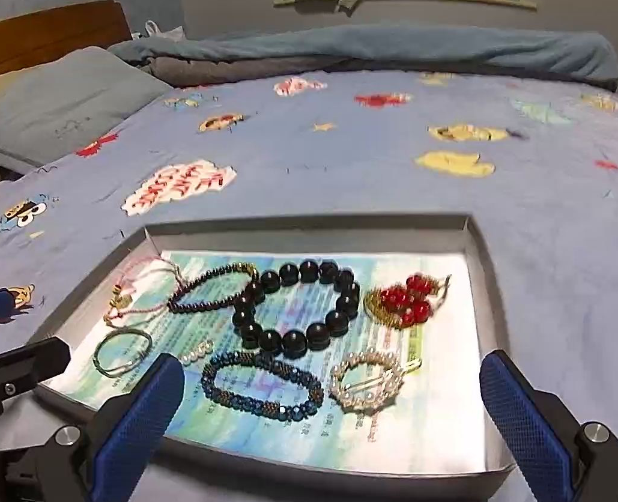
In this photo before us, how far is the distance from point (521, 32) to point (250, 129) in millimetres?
963

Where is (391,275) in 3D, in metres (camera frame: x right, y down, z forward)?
(0.058, 0.017, 0.257)

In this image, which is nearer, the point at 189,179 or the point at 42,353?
the point at 42,353

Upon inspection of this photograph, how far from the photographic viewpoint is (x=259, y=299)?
0.26 m

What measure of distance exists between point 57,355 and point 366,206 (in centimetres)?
29.1

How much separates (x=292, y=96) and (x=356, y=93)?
0.15 metres

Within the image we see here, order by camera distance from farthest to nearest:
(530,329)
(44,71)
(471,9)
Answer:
(471,9) > (44,71) > (530,329)

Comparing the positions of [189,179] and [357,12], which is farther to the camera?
[357,12]

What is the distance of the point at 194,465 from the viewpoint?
0.16 meters

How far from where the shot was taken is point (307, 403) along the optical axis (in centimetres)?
18.2

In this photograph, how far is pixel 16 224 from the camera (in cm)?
46.9

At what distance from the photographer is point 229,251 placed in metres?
0.32

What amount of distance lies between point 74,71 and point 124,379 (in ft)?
3.83

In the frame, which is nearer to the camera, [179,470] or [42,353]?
[42,353]

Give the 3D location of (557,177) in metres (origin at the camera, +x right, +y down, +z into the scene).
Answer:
(0.289, -0.088, 0.357)

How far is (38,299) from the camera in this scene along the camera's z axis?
30.7 cm

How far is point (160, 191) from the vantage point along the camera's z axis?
469 millimetres

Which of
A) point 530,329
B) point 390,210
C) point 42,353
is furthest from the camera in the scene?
point 390,210

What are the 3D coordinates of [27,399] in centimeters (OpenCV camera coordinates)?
(-21.0, 10.7, 19.8)

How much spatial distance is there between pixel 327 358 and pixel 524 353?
0.377 feet

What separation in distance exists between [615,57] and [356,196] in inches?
44.49

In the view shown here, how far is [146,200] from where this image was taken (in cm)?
45.4

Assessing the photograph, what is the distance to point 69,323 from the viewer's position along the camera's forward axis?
24.3 cm
